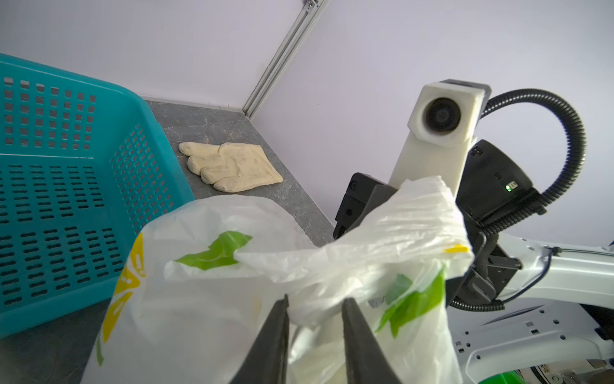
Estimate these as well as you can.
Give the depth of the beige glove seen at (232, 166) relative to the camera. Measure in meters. approximately 0.514 meters
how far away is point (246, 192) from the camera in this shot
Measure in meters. approximately 0.499 meters
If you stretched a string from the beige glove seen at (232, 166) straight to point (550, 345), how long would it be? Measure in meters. approximately 0.623 meters
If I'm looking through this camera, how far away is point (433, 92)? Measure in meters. approximately 0.132 meters
